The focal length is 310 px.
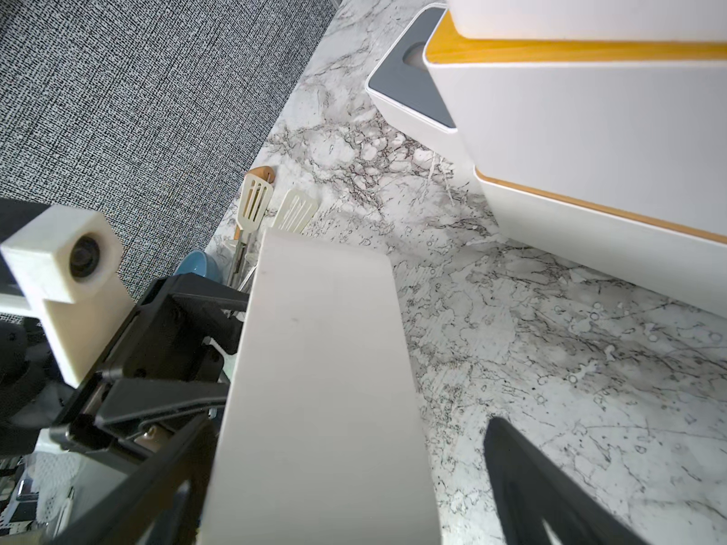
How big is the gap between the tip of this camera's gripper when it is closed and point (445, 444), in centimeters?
20.7

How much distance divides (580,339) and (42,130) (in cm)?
72.8

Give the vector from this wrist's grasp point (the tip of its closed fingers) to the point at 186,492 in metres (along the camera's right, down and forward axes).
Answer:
(-0.044, 0.007, -0.015)

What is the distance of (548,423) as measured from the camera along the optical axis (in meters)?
0.237

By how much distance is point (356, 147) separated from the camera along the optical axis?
465mm

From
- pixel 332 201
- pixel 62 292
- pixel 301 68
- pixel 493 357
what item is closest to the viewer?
pixel 62 292

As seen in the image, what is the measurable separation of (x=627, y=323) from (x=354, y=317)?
0.749 feet

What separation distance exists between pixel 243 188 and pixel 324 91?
0.233 metres

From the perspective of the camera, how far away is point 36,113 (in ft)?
1.398

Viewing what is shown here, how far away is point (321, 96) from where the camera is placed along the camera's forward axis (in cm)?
56.7

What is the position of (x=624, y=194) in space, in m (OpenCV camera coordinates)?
(0.128, -0.036, 0.155)

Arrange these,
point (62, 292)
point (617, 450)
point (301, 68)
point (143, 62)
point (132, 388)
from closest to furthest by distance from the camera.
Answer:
point (62, 292), point (132, 388), point (617, 450), point (143, 62), point (301, 68)

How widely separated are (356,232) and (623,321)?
280 millimetres

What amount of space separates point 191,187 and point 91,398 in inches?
21.71

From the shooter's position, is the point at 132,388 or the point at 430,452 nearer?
the point at 132,388

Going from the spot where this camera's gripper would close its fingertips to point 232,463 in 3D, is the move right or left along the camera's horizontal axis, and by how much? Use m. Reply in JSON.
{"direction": "left", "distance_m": 0.029}

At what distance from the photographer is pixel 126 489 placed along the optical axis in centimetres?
6.5

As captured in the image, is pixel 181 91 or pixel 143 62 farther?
pixel 181 91

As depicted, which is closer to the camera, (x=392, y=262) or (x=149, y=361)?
(x=149, y=361)

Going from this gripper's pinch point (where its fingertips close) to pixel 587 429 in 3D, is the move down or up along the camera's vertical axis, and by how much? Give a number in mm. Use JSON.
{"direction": "down", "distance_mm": 55}

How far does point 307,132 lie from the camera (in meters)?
0.552

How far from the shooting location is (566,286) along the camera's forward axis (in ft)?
0.850

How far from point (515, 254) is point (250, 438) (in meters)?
0.276

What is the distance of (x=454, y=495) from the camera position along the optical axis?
0.254 metres

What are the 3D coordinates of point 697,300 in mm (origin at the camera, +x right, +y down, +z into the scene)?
(214, 17, 206)

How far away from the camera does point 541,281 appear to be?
0.885 ft

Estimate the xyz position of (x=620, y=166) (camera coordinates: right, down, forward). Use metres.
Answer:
(0.114, -0.044, 0.139)
